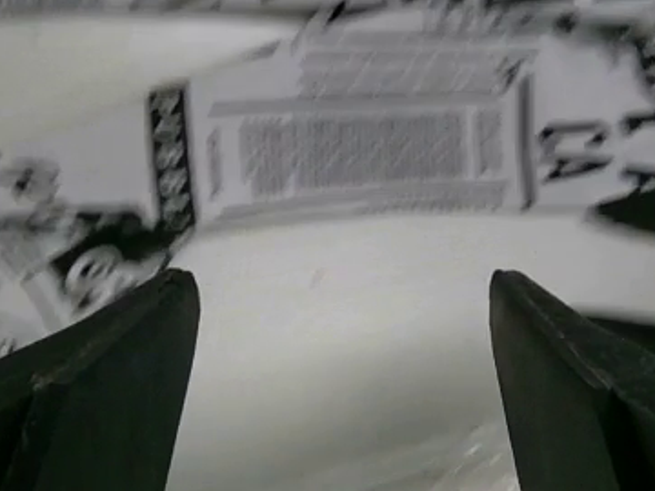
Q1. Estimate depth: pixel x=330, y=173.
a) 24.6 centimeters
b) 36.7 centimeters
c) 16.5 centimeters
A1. b

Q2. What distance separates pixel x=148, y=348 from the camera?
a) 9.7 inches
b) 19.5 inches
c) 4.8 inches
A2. c

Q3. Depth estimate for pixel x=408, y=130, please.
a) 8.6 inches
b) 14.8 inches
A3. b

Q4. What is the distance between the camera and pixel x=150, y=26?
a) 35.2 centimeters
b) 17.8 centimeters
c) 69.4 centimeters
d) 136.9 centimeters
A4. a

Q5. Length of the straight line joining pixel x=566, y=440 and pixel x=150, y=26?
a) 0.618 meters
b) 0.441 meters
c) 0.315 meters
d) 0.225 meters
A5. c

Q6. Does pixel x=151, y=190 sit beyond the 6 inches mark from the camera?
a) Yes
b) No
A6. a

